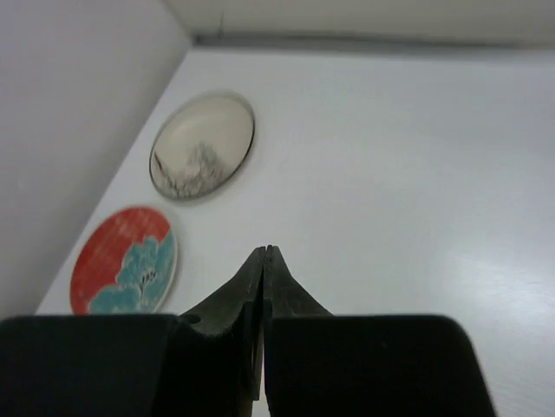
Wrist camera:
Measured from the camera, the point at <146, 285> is 53.1 cm away.
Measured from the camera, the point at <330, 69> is 57.6 cm away.
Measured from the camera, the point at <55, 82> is 58.3 cm away.
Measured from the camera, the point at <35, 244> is 63.4 cm away.
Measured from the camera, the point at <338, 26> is 57.9 cm away.
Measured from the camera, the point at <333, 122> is 53.1 cm away.
